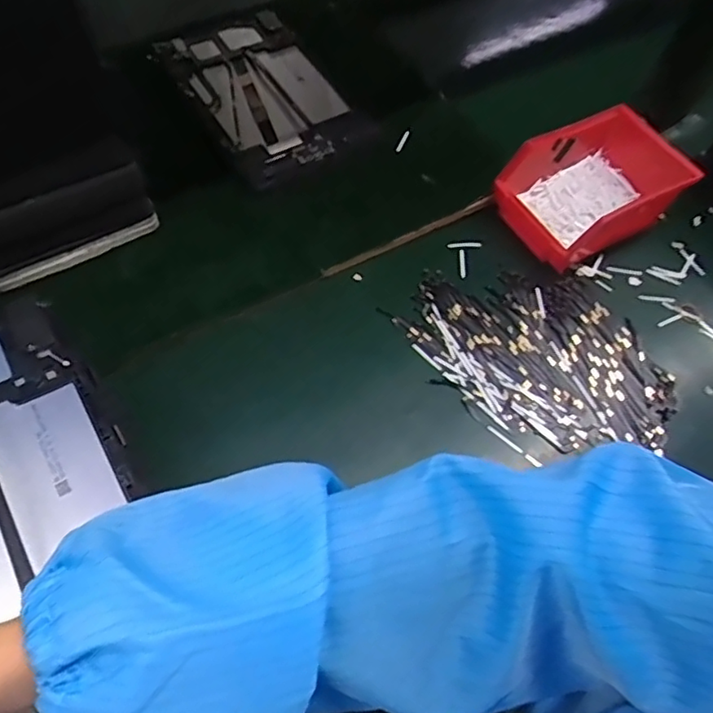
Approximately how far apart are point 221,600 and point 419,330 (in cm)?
34.2

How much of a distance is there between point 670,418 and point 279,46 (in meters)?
0.577

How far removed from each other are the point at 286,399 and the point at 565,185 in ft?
1.136

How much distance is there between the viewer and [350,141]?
599 mm

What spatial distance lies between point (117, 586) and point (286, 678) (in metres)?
0.071

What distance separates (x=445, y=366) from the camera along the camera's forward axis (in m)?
0.501

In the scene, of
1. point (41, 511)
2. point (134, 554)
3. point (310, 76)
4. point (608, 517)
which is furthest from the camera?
point (310, 76)

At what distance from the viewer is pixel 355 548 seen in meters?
0.236

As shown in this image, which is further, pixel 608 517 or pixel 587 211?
pixel 587 211

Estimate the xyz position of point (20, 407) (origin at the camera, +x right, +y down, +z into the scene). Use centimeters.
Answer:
(-18.6, 2.8, 32.1)

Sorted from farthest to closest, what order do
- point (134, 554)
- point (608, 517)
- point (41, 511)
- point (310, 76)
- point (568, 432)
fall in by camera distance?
point (310, 76), point (568, 432), point (41, 511), point (608, 517), point (134, 554)

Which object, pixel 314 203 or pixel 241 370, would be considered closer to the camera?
pixel 241 370

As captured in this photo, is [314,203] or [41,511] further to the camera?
[314,203]

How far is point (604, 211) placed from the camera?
572 mm

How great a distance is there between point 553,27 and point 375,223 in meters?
0.478

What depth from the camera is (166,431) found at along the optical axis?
461 millimetres

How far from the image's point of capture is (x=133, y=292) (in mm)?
509

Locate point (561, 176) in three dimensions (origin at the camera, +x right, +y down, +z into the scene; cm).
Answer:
(20.0, -17.6, 59.3)

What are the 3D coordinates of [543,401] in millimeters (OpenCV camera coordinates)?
(153, 37, 490)

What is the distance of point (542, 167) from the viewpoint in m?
0.575

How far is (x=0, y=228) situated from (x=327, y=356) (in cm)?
27.8

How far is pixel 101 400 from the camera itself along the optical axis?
0.456 meters

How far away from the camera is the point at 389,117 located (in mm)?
812
